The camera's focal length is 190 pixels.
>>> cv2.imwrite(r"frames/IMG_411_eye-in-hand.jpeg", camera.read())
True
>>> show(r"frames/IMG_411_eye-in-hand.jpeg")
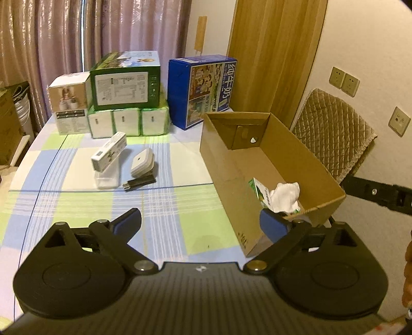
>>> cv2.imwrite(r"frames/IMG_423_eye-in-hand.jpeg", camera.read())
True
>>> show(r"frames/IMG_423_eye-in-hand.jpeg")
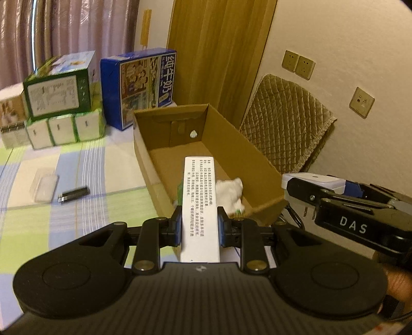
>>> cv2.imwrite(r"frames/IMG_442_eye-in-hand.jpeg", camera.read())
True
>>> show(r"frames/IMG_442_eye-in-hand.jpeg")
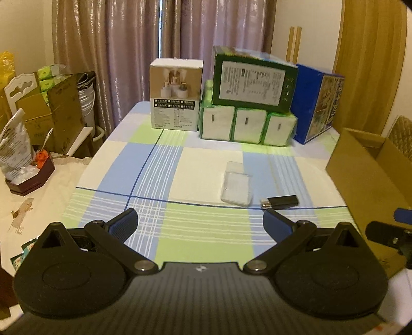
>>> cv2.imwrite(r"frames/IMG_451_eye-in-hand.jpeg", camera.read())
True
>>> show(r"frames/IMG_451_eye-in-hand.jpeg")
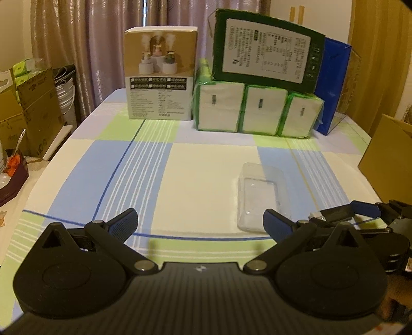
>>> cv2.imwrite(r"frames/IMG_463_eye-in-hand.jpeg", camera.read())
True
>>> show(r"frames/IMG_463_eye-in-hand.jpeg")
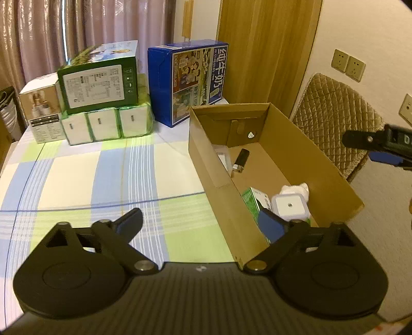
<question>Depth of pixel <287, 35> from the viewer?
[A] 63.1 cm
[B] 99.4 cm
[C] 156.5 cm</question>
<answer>[A]</answer>
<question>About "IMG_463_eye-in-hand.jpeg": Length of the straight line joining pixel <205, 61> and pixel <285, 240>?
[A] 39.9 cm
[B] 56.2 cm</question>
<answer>[B]</answer>
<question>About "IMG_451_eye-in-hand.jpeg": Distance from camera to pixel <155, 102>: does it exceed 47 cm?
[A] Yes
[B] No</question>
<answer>[B]</answer>
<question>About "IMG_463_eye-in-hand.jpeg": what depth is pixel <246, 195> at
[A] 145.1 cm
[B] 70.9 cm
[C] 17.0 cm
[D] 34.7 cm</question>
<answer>[D]</answer>
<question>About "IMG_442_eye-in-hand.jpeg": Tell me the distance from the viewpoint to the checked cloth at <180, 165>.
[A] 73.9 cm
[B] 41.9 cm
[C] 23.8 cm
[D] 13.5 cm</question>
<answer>[B]</answer>
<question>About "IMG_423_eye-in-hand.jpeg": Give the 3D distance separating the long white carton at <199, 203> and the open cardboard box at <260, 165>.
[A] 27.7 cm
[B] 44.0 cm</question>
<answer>[A]</answer>
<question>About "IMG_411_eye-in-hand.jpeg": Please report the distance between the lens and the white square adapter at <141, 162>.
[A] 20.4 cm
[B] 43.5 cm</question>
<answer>[B]</answer>
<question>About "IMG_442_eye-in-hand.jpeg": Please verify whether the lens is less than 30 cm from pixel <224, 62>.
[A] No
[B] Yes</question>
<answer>[A]</answer>
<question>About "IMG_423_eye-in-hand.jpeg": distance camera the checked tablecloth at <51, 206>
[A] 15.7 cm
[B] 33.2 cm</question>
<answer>[B]</answer>
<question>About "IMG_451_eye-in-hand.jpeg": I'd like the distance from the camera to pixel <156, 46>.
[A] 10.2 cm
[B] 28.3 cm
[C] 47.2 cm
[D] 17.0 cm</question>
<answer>[B]</answer>
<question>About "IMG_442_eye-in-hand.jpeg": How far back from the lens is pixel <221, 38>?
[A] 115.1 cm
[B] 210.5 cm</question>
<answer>[A]</answer>
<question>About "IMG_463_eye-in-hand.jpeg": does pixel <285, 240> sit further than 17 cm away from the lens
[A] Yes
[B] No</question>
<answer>[B]</answer>
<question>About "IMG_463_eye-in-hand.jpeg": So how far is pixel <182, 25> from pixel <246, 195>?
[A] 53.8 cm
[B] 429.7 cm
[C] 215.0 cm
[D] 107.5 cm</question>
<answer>[D]</answer>
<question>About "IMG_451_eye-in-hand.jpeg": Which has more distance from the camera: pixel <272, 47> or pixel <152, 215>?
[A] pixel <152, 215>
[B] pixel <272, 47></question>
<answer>[B]</answer>
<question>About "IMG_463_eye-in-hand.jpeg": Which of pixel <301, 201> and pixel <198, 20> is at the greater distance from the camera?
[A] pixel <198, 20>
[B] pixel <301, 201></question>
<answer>[A]</answer>
